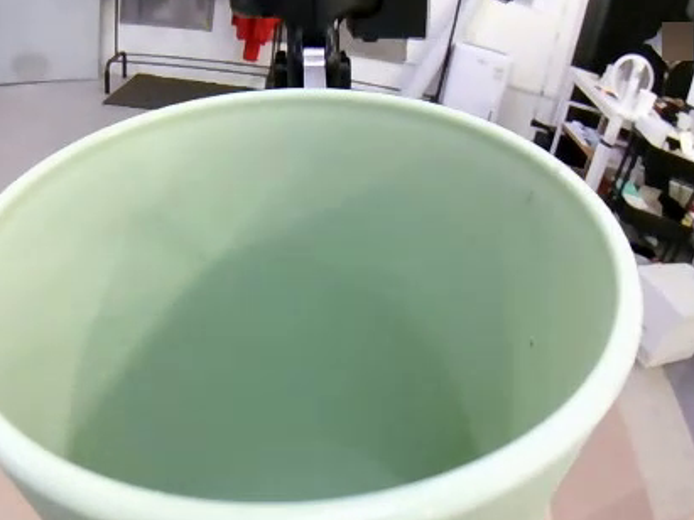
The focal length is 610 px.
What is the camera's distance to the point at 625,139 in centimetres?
242.8

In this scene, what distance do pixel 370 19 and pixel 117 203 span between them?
0.19 m

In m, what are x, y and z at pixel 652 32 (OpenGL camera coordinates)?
(1.966, 1.493, -3.434)

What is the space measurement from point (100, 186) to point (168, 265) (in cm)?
2.2

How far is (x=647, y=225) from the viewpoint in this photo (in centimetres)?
231.9

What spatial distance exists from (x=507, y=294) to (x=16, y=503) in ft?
1.29

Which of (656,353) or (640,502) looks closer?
(640,502)

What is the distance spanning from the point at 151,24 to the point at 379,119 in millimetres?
3906

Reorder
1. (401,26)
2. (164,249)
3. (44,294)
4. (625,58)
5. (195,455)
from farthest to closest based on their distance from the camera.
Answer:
(625,58)
(401,26)
(195,455)
(164,249)
(44,294)

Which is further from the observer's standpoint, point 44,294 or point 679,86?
point 679,86

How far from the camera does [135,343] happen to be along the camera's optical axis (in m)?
0.11

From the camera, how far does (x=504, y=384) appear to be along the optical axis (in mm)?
108

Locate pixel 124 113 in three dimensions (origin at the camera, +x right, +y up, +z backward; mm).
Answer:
(-1230, 844, -3226)

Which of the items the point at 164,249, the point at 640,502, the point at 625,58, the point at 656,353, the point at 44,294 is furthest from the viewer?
the point at 625,58

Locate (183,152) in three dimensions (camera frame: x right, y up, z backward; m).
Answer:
(-0.030, 0.020, -0.108)

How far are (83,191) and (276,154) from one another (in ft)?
0.12

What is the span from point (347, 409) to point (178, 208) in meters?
0.06

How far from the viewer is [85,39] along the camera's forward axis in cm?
345.2

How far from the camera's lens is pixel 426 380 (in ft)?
0.41

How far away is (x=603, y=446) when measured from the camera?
0.51 metres

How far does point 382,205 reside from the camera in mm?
117

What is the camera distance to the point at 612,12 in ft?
11.05

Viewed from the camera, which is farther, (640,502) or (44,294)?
(640,502)
